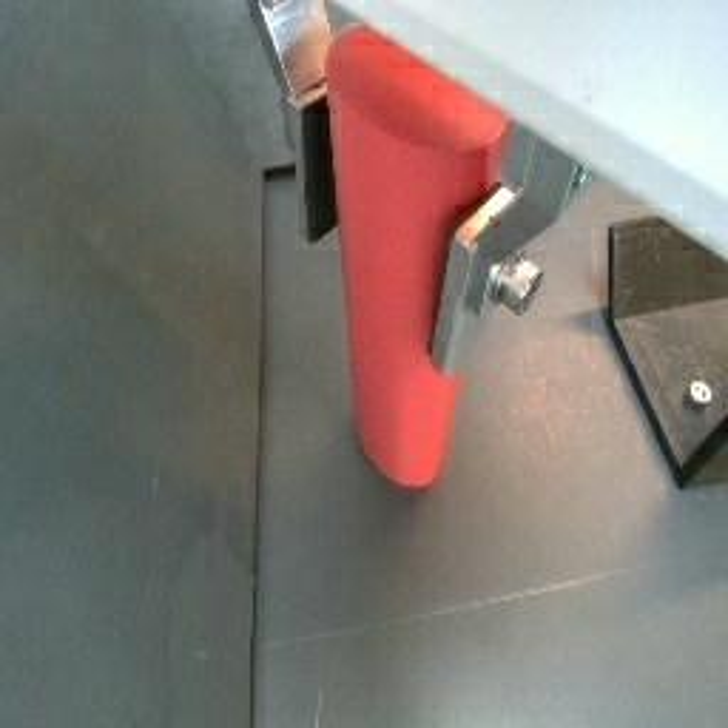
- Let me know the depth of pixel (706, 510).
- That's 21.0 centimetres.
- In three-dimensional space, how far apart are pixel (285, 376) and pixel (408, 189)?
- Around 15.9 centimetres.
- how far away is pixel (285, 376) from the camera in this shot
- Estimated at 26.3 centimetres.
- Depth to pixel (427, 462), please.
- The camera is 21.6 centimetres from pixel (427, 462).
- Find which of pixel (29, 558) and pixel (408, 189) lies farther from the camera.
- The farther one is pixel (29, 558).
